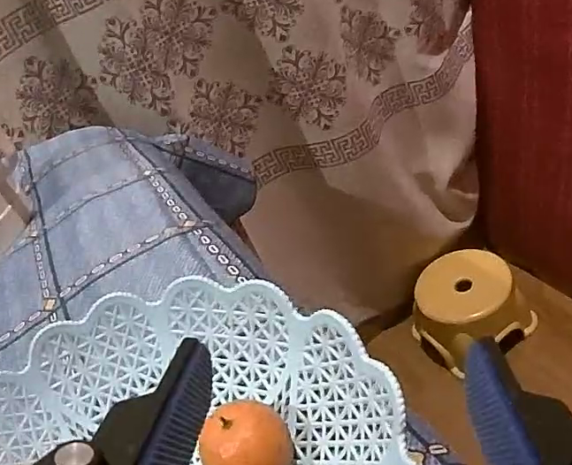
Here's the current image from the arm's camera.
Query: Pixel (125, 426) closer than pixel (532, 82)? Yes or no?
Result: yes
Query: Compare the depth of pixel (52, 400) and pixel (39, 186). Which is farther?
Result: Comparing how far pixel (52, 400) and pixel (39, 186) are from the camera, the farther is pixel (39, 186).
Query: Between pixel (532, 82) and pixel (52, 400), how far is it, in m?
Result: Between pixel (52, 400) and pixel (532, 82), the distance is 0.901 m.
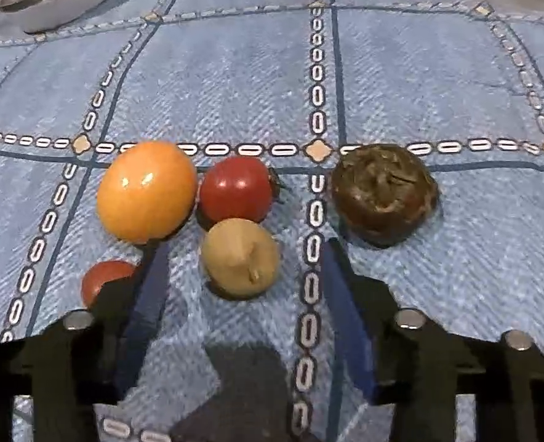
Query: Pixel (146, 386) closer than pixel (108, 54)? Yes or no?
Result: yes
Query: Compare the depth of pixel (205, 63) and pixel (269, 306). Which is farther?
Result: Comparing how far pixel (205, 63) and pixel (269, 306) are from the camera, the farther is pixel (205, 63).
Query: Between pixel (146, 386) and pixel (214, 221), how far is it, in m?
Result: Between pixel (214, 221) and pixel (146, 386), the distance is 0.070 m.
